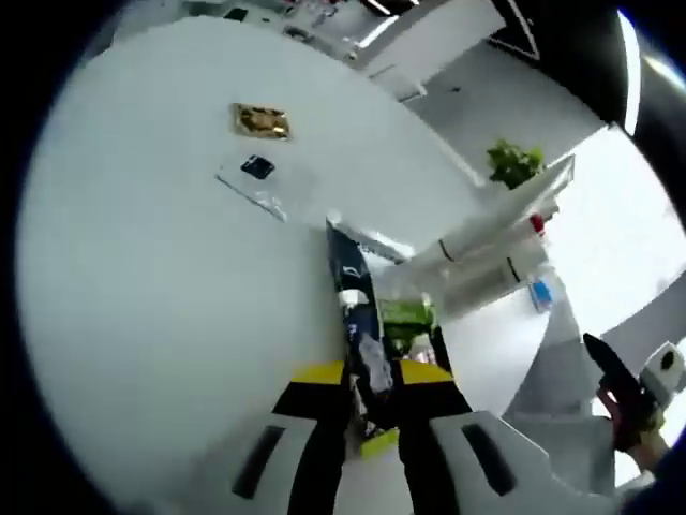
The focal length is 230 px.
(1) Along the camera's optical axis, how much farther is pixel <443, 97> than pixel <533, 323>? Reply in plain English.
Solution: Pixel <443, 97> sits deeper in the scene than pixel <533, 323>, by 1.816 metres.
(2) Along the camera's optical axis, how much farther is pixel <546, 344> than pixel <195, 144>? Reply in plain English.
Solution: Pixel <546, 344> sits deeper in the scene than pixel <195, 144>, by 1.350 metres.
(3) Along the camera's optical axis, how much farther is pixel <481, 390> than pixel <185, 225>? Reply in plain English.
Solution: Pixel <481, 390> sits deeper in the scene than pixel <185, 225>, by 0.105 metres.
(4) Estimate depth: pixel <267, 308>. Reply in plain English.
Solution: Pixel <267, 308> has a depth from the camera of 0.114 metres.
